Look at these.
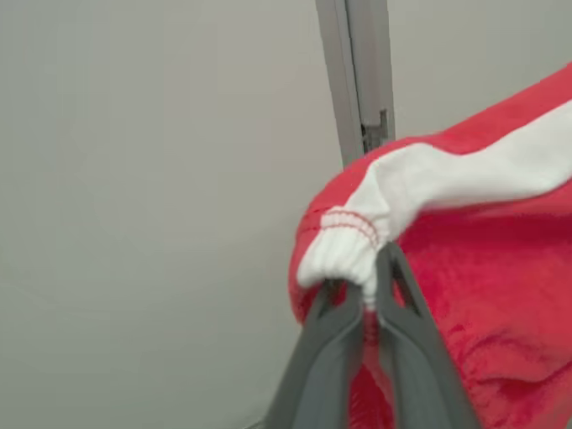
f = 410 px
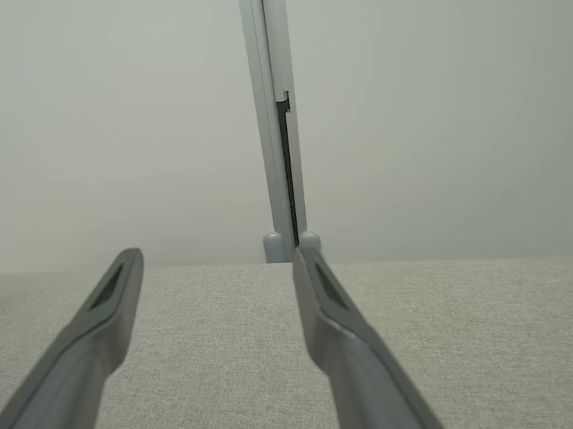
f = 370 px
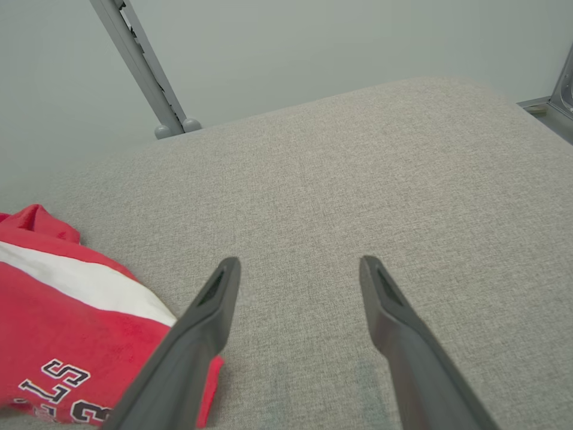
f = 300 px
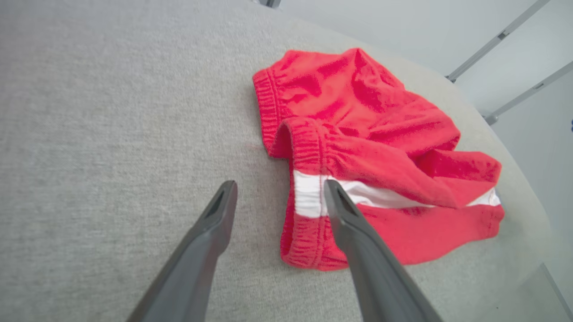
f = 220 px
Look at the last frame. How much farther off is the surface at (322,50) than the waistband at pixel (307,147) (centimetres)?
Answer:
Something like 17.5 cm.
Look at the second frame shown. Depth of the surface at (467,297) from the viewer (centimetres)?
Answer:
33.5 cm or so.
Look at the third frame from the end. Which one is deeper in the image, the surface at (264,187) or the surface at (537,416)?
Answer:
The more distant is the surface at (264,187).
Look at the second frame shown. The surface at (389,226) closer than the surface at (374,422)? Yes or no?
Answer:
No
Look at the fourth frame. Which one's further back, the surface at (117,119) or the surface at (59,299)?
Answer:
I'd go with the surface at (117,119).
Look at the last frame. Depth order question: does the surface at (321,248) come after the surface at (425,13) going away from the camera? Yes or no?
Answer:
No
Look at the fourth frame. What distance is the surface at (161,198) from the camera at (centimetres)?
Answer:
13.3 cm from the camera.
